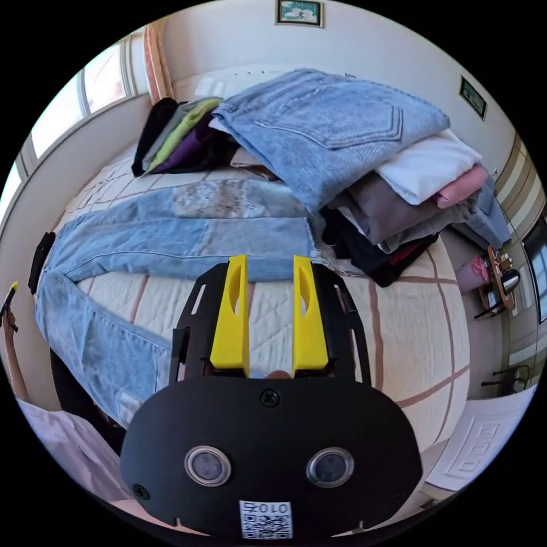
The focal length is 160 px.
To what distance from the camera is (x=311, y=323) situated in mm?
74

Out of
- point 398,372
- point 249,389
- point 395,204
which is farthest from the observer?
point 398,372

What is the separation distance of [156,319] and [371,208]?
29.6 centimetres

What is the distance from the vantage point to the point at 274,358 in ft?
0.565

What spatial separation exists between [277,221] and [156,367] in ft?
0.930

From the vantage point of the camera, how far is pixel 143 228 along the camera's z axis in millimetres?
254

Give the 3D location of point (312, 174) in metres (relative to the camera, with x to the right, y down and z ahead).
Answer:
(0.037, -0.098, 0.129)

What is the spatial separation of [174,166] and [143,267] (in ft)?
1.091

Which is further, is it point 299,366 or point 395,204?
point 395,204

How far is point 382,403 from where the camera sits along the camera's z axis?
0.040 m

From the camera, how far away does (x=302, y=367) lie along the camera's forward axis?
60 millimetres

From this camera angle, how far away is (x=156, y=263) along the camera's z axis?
215 mm

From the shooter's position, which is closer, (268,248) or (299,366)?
(299,366)

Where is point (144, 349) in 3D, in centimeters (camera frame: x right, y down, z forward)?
(-17.8, 9.7, 16.5)

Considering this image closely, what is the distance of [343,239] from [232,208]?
19.4 centimetres

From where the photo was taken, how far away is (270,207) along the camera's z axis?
0.223m

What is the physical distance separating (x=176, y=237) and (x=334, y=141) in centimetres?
27.3

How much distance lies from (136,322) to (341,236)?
340 mm

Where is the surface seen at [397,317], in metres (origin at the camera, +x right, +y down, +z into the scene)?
(0.188, 0.058, 0.193)

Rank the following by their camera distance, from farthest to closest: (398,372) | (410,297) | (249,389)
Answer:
(410,297) → (398,372) → (249,389)

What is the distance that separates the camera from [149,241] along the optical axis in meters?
0.239

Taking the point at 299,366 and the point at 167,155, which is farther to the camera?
the point at 167,155

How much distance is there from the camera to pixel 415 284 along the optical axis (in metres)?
0.213
